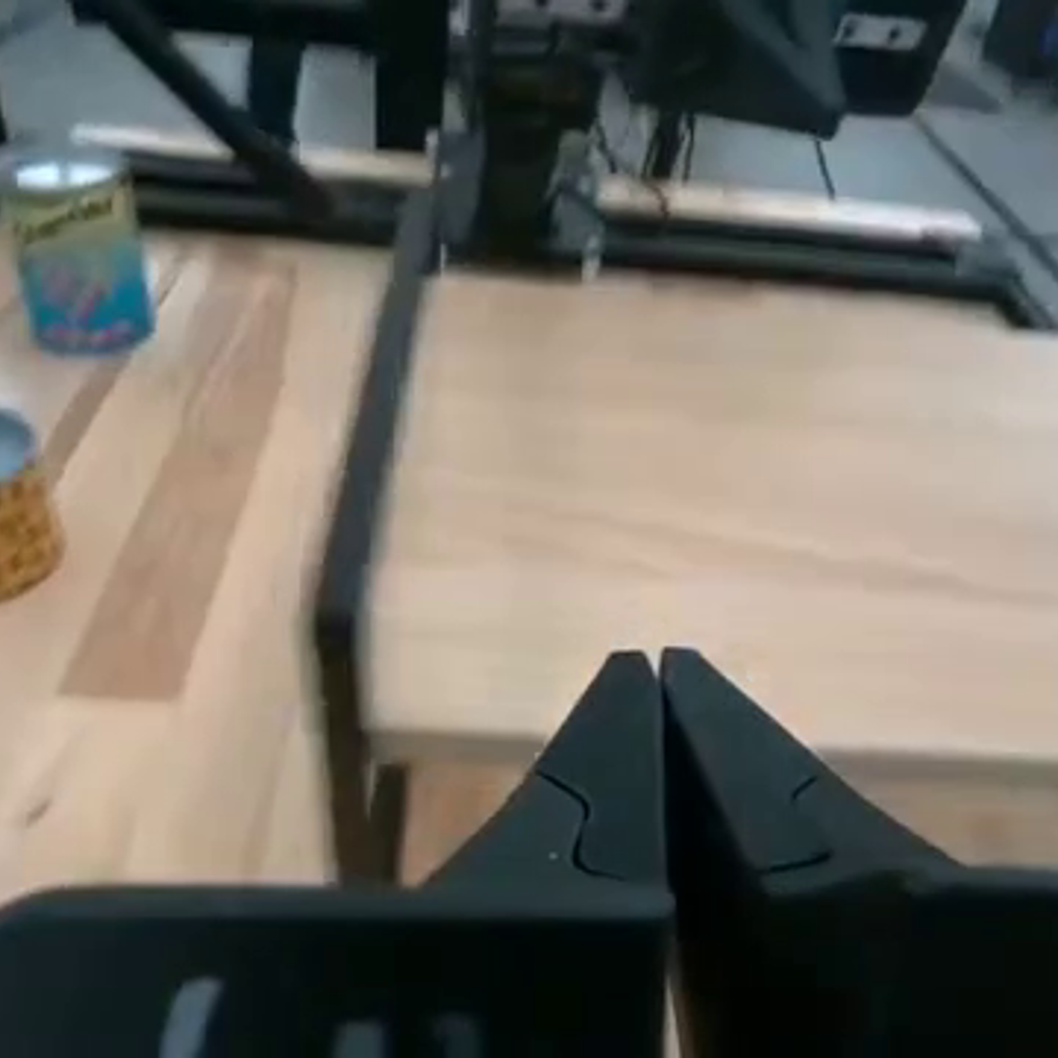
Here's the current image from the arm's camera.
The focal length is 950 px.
The longest side of the teal-and-white can near column 60, row 186 is approximately 0.111 m.
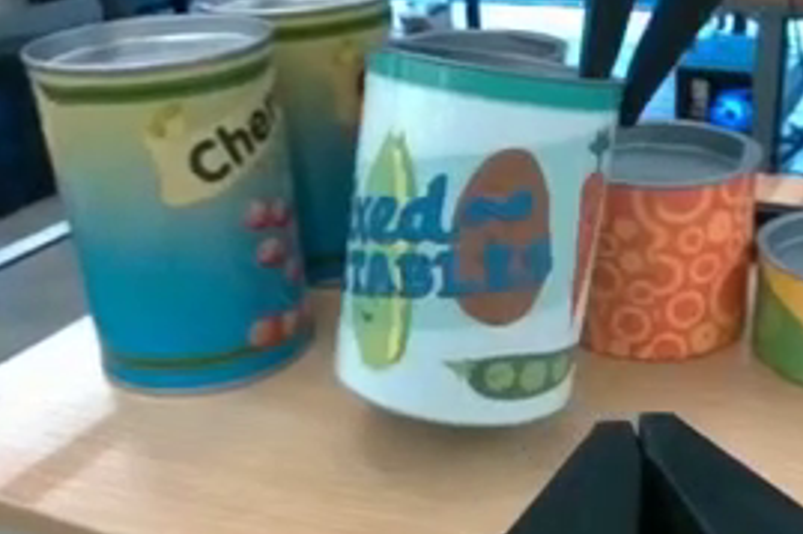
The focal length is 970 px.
The longest side of the short metal can near column 162, row 129 is approximately 0.110 m.
